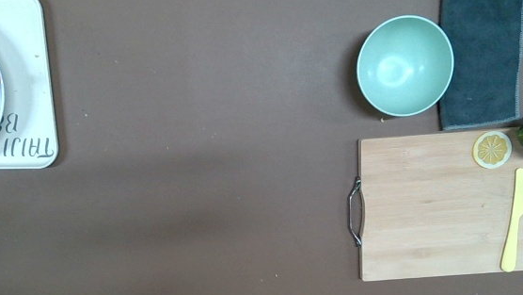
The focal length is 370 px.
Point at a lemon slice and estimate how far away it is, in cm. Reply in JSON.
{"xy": [491, 152], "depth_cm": 55.7}
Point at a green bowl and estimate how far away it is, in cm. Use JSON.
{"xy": [405, 62], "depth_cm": 53.5}
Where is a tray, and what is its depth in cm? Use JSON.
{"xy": [4, 14], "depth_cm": 53.3}
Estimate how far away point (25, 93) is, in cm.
55.5
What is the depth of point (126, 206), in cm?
59.1
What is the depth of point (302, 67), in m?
0.548
